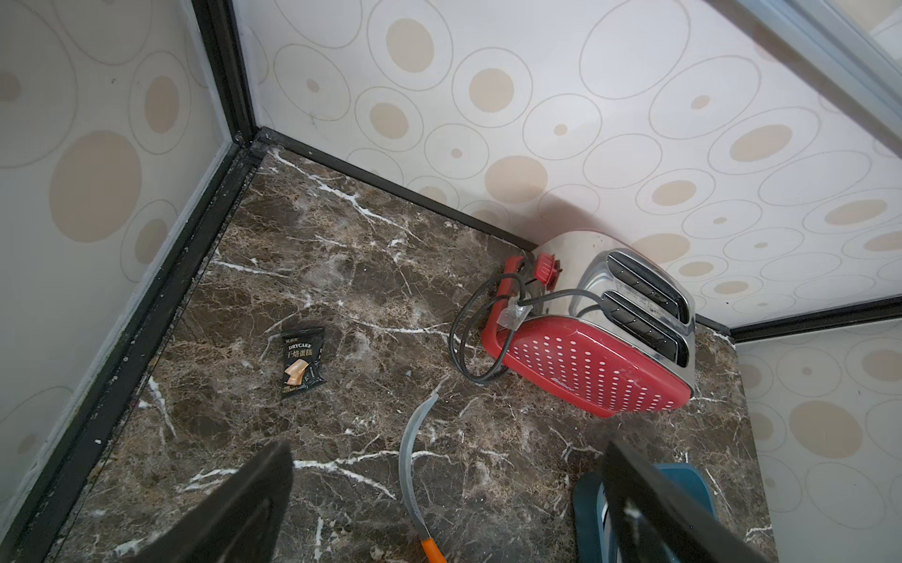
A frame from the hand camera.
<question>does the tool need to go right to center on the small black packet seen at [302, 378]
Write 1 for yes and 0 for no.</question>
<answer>0</answer>
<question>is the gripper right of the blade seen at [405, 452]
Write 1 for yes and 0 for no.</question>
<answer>1</answer>
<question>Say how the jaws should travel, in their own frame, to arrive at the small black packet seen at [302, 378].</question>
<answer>left 7.1 inches, down 7.5 inches, forward 9.4 inches</answer>
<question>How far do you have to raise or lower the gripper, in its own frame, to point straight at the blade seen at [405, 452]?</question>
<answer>down 11.6 inches</answer>
